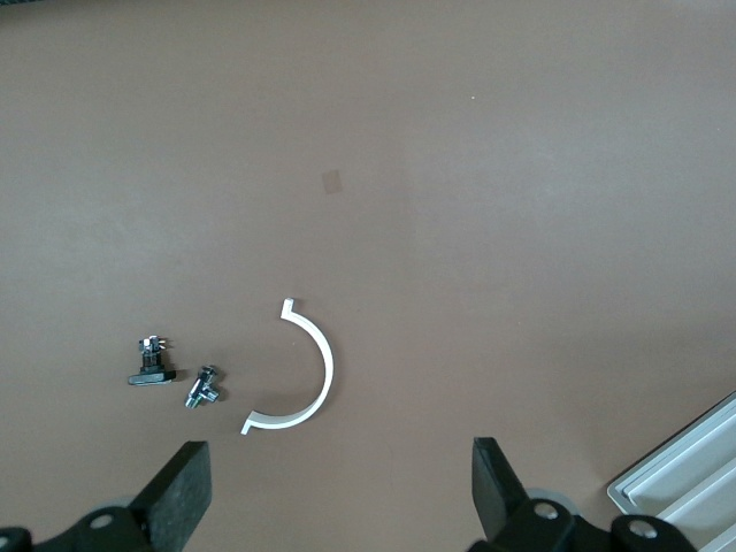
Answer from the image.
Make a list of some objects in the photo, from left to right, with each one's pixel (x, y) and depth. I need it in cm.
- silver metal fitting: [204, 389], 60.7 cm
- white curved plastic part: [257, 420], 61.2 cm
- white plastic tray: [689, 482], 57.3 cm

